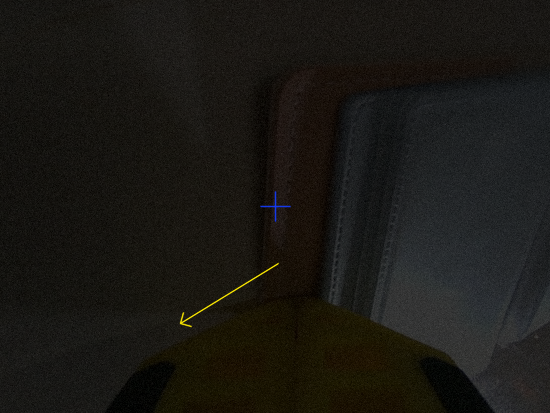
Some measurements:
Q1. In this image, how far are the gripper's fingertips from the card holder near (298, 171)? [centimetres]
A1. 4.0 centimetres

